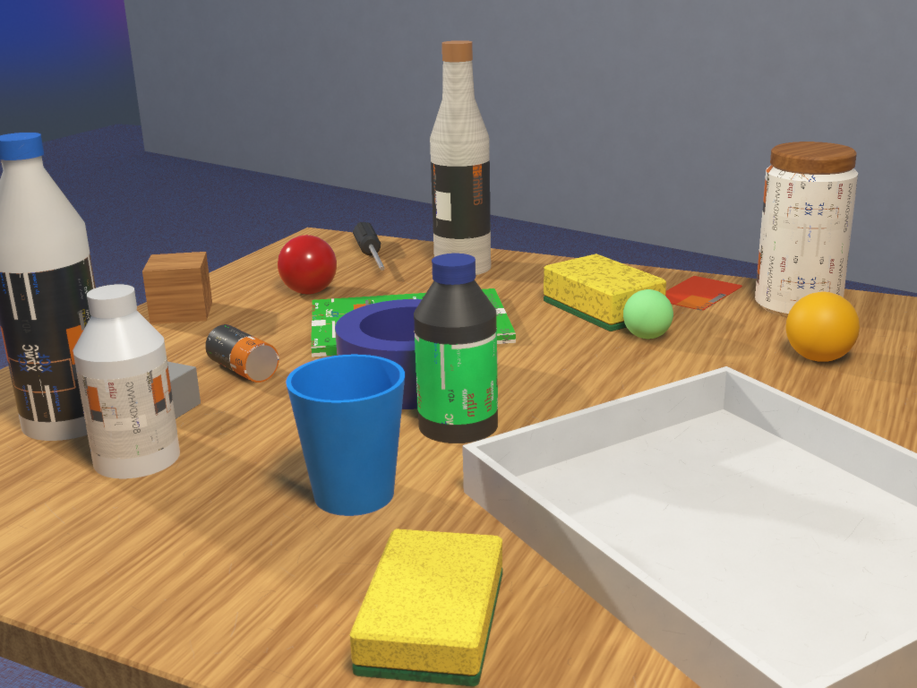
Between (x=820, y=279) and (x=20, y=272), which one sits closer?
(x=20, y=272)

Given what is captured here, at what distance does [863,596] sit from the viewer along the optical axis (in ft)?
1.84

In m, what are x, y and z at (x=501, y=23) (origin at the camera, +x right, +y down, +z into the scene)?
(0.170, -1.278, 4.197)

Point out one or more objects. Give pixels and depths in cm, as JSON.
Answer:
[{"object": "card", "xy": [699, 292], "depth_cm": 102.1}, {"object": "ball", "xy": [647, 313], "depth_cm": 89.0}]

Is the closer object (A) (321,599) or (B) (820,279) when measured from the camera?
(A) (321,599)

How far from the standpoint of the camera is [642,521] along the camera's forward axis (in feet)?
2.08

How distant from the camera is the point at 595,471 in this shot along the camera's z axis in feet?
2.28

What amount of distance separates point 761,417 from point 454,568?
294mm

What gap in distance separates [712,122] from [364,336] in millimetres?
3202

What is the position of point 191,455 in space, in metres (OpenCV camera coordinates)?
(-0.187, 0.078, 0.736)

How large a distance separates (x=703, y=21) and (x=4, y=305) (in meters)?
3.34

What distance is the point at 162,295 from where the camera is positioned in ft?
3.19

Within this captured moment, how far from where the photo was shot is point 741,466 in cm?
69.5

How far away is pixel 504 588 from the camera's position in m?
0.58

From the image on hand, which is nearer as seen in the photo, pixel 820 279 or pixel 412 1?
pixel 820 279

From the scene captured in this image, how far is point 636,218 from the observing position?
4076mm

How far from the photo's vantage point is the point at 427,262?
1134mm

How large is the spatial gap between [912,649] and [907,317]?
1.748 ft
